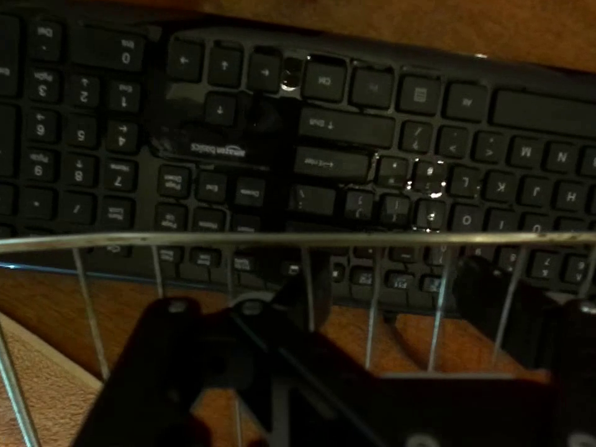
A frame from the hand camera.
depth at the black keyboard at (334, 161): 23.0 cm
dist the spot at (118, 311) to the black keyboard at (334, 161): 15.3 cm
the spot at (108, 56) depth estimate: 21.8 cm
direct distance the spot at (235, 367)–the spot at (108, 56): 17.1 cm
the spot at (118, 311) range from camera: 26.7 cm
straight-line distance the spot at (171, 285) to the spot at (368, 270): 10.4 cm
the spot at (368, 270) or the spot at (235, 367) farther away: the spot at (368, 270)
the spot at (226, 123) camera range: 22.5 cm
